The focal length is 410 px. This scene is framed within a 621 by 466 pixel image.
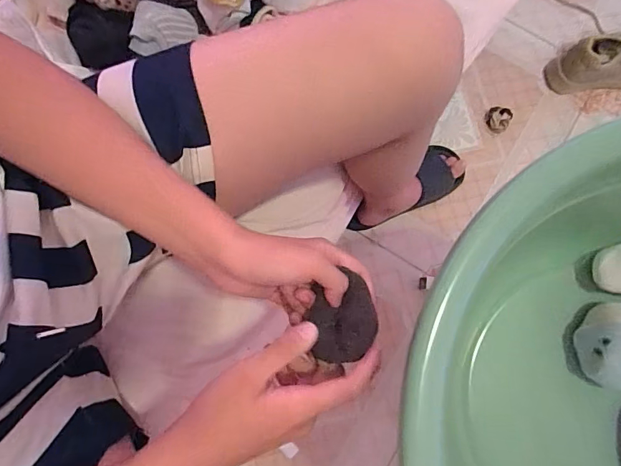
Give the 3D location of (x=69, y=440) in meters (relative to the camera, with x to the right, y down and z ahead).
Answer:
(-0.213, 0.183, 0.367)

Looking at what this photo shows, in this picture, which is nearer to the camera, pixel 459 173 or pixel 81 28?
pixel 81 28

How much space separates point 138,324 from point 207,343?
3.17 inches

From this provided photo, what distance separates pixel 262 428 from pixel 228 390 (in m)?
0.035

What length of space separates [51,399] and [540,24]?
112.3 centimetres

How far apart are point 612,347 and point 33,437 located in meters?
0.516

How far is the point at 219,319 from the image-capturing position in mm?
483

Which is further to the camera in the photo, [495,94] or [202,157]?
[495,94]

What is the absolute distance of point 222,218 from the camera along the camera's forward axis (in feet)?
1.088

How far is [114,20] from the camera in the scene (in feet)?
1.522

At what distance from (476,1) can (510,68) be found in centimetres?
40.9

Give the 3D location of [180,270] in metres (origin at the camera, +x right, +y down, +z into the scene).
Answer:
(-0.152, 0.043, 0.486)

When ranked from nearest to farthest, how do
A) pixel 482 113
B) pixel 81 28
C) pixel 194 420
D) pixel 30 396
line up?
pixel 194 420 < pixel 30 396 < pixel 81 28 < pixel 482 113

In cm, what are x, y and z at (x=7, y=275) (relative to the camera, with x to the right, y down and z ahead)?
(-23.0, 3.3, 31.6)

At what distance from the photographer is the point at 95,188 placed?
0.331 m

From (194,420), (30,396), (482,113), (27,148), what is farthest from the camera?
(482,113)

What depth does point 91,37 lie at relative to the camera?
45.6 cm

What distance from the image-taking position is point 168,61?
1.211 ft

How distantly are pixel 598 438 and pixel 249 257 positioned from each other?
0.401m

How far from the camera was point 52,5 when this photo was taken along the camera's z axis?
0.546 meters

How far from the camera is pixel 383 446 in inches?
30.66

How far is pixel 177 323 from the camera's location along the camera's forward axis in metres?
0.475
